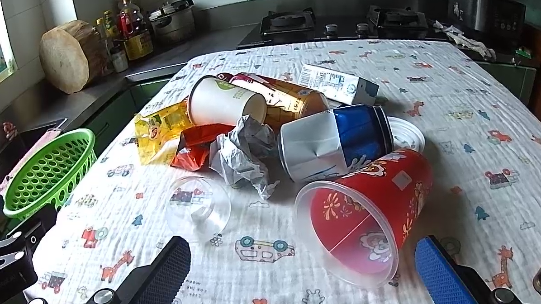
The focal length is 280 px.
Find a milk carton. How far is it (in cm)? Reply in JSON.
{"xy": [338, 83], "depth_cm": 38.4}
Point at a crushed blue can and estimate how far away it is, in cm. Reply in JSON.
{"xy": [338, 142], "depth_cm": 26.6}
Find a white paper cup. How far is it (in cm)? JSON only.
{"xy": [226, 105], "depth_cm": 31.4}
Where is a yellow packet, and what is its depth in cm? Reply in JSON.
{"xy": [161, 130], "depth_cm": 33.3}
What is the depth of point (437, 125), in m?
0.37
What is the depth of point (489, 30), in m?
0.72
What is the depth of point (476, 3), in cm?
70.7
